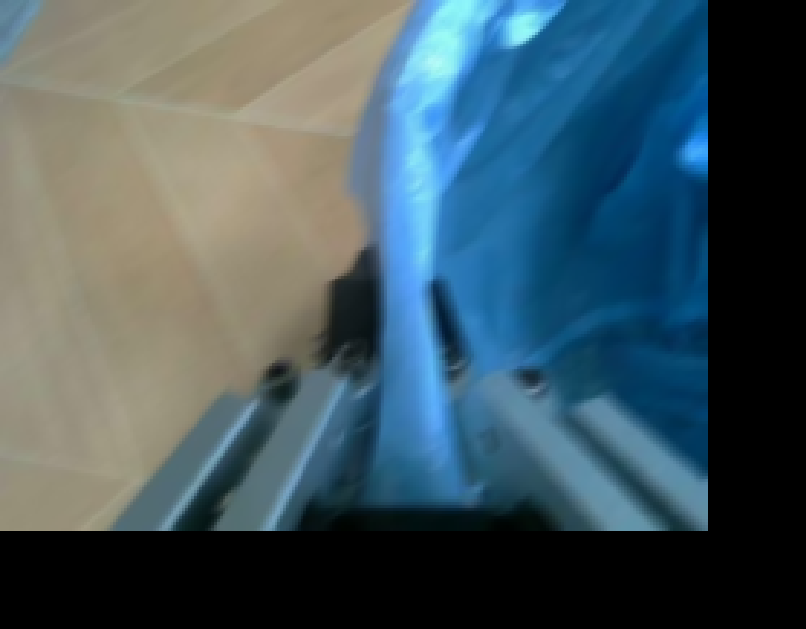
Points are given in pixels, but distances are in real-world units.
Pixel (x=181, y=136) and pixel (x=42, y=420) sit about 334 mm from each other.
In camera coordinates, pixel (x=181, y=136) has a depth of 554 mm.
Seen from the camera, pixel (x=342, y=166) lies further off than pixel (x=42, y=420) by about 144 mm.
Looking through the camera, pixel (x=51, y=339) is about 434 mm away.
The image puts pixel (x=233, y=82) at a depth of 601 mm.
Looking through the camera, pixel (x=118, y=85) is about 587 mm away.
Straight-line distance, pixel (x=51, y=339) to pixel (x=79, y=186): 177 mm.
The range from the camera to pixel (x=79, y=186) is 515 mm.
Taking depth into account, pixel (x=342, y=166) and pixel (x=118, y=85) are 390 mm apart.
